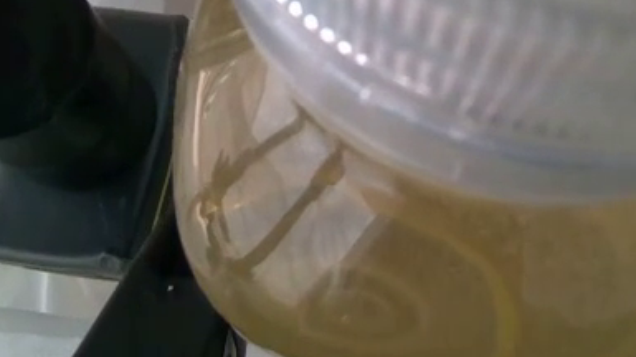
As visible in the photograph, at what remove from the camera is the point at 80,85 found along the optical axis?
0.090 m

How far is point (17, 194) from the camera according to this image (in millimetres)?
116

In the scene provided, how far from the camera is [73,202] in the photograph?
0.378 feet

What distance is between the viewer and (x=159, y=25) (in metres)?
0.129

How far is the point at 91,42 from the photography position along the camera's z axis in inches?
3.60

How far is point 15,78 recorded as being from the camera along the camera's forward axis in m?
0.090

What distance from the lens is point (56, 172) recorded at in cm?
10.7

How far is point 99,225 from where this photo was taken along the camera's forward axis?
0.115 m
